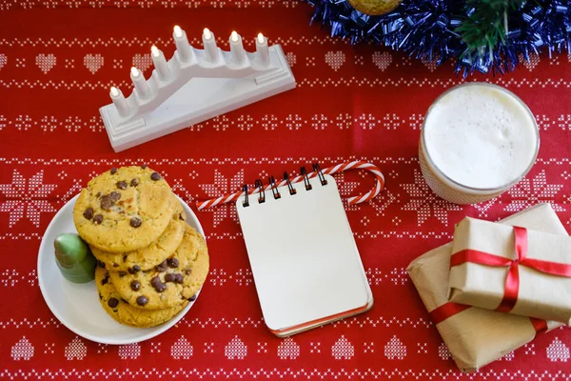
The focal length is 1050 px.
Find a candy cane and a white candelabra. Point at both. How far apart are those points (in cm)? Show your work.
Candy cane: at (312, 174), depth ≈ 77.6 cm
White candelabra: at (194, 87), depth ≈ 78.9 cm
Offset across the image ≈ 11.1 cm
Depth offset = 78.9 − 77.6 = 1.3 cm
Distance = √(offset across the image² + depth offset²) = √(11.1² + 1.3²) = 11.2 cm
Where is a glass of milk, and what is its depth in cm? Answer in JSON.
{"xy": [477, 143], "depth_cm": 73.5}
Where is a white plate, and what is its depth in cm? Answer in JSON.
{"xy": [86, 294], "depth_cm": 75.3}
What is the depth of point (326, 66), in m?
0.80
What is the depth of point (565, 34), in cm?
73.2
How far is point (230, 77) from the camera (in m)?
0.78
